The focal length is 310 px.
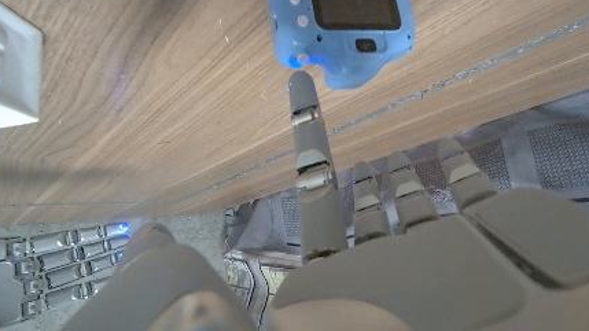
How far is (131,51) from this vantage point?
229 millimetres

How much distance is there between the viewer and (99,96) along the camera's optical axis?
282 millimetres

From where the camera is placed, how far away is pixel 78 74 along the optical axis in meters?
0.248

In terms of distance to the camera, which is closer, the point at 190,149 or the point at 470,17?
the point at 470,17

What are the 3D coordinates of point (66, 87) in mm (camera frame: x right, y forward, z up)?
(-176, 261, 56)

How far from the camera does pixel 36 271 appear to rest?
380mm

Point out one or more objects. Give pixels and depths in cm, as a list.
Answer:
- dark screen (337, 15): 16.0 cm

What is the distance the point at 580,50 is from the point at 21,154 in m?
0.639

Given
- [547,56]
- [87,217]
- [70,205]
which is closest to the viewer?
[547,56]

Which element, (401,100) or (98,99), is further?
(401,100)

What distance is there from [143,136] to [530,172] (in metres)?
0.558

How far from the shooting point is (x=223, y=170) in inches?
22.88

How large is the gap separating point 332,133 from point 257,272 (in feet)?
1.885

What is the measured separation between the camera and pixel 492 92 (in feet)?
1.298

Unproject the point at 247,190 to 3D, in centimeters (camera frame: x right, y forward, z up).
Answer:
(-11.6, 81.4, -6.0)

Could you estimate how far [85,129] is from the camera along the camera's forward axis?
1.111 feet

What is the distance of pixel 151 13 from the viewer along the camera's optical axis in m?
0.197

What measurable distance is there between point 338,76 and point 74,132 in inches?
11.98
